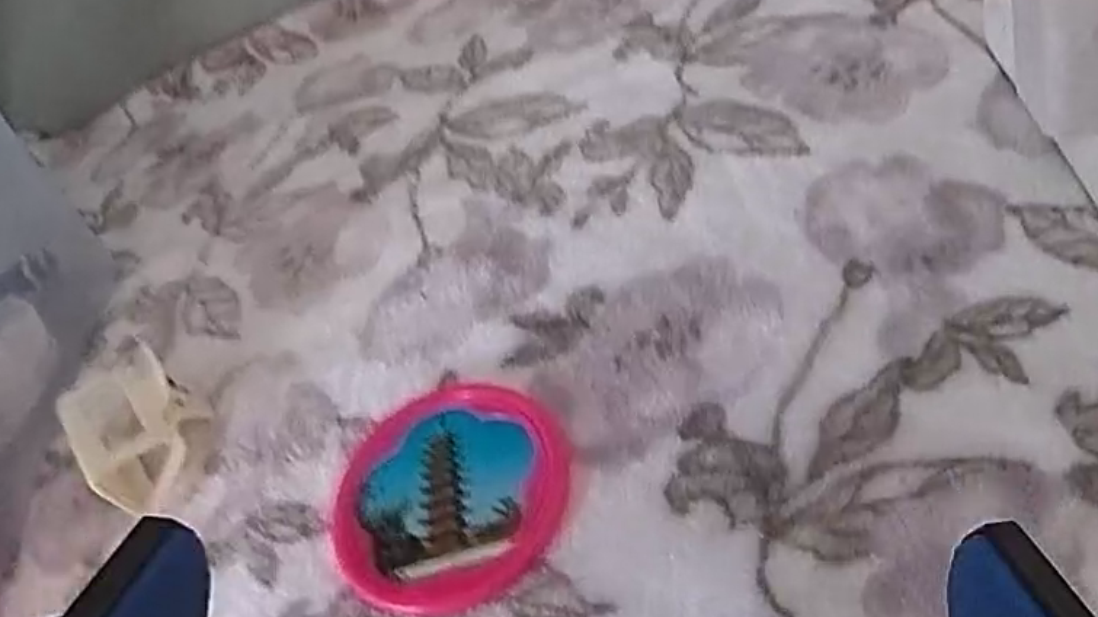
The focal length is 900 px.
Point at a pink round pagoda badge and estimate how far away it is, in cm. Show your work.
Pixel: (453, 494)
Opposite edges: (357, 592), (541, 408)
Apparent size = √((541 - 357)² + (592 - 408)²) = 260 px
Physical size ≈ 7.3 cm
Distance = focal length · physical size / apparent size = 900 · 7.3 / 260 = 25.3 cm
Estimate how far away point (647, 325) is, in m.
0.259
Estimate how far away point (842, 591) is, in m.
0.186
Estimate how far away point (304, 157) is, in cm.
39.2
